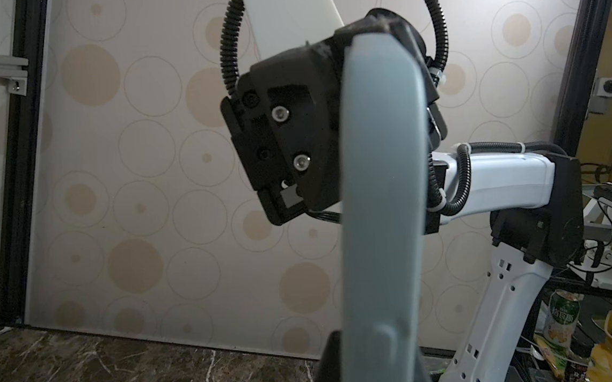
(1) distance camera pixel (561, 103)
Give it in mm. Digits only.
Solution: 635
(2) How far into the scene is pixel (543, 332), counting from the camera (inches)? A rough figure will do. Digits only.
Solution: 33
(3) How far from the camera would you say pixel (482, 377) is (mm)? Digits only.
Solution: 430
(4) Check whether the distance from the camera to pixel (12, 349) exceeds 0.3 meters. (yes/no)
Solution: Yes
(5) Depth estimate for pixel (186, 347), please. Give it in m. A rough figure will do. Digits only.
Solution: 0.74
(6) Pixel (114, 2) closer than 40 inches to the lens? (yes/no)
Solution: Yes
